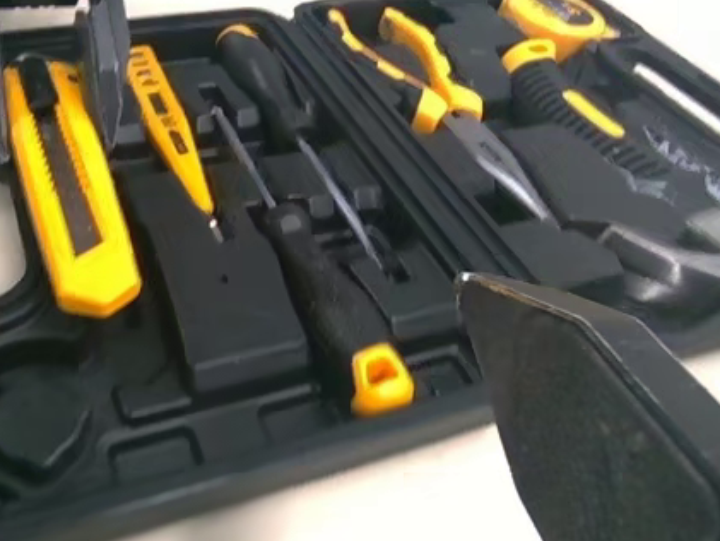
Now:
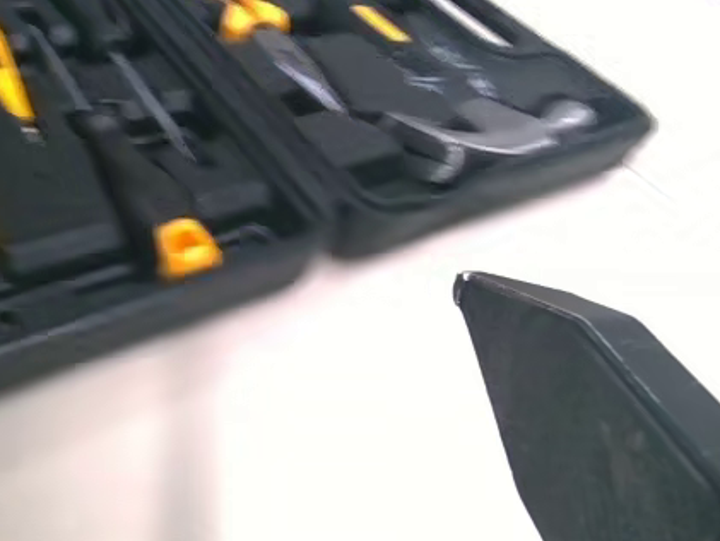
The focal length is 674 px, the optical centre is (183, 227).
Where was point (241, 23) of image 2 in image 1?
[436, 110]
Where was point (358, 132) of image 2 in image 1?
[569, 245]
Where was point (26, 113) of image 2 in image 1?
[208, 205]
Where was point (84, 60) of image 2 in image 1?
[270, 150]
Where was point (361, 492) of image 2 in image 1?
out of view
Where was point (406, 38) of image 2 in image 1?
[623, 132]
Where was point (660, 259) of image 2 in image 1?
out of view
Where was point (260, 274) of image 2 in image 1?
[461, 415]
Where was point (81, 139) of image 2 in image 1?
[267, 240]
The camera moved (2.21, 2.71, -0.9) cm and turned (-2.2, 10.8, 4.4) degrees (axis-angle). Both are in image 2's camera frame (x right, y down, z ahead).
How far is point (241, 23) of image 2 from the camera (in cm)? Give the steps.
Match in image 1: (436, 110)
Lens distortion: small
With the camera's turn undone = (436, 110) rotated by (2.2, -10.8, -4.4) degrees = (290, 76)
Shift in y = 76 - 23 = 53 px
Pixels from centre = 76 - 227 = -151 px
Depth = (focal length * move down - pixels from centre * move ahead) / shift = (674 * 2.71 - (-151) * (-0.9)) / 53 = (1826.54 - 135.9) / 53 = 1690.64 / 53 = 31.9 cm
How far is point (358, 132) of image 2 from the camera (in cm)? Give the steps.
Match in image 1: (569, 245)
Lens distortion: small
With the camera's turn undone = (569, 245) rotated by (2.2, -10.8, -4.4) degrees = (415, 196)
Shift in y = 196 - 132 = 64 px
Pixels from centre = 196 - 227 = -31 px
Depth = (focal length * move down - pixels from centre * move ahead) / shift = (674 * 2.71 - (-31) * (-0.9)) / 64 = (1826.54 - 27.9) / 64 = 1798.64 / 64 = 28.1 cm
